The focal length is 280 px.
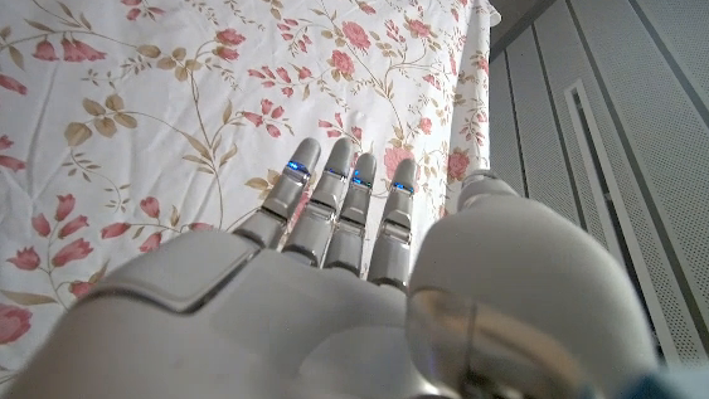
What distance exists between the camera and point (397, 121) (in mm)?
535

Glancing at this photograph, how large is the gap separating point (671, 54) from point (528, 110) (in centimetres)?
55.0

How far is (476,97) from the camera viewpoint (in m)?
0.696

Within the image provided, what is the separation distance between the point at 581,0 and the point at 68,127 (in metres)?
2.183

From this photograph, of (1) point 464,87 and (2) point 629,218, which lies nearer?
(1) point 464,87

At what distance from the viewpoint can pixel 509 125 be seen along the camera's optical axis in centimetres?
163.5

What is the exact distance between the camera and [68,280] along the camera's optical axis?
0.820 ft

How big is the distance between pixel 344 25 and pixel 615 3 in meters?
1.583

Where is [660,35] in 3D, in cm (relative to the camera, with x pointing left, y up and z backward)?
(-120.6, 59.4, -111.6)

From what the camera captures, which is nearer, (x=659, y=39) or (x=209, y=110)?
(x=209, y=110)

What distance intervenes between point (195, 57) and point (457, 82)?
0.612m

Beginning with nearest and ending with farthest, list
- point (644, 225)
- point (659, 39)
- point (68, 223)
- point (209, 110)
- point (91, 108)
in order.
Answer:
point (68, 223), point (91, 108), point (209, 110), point (644, 225), point (659, 39)

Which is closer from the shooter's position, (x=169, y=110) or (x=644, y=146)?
(x=169, y=110)

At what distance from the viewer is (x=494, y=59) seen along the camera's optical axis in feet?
6.652

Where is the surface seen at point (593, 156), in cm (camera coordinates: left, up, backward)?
(-98.3, 16.0, -115.0)

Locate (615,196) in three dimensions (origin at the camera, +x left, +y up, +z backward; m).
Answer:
(-0.959, 0.007, -1.026)

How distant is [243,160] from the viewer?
0.368 meters

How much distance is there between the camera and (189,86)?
36.8 cm

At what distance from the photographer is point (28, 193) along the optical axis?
10.14 inches

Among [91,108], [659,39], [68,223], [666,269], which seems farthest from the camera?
[659,39]

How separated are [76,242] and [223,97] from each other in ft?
0.730

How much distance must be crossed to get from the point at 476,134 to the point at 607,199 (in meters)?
0.797

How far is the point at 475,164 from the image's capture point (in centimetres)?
59.1
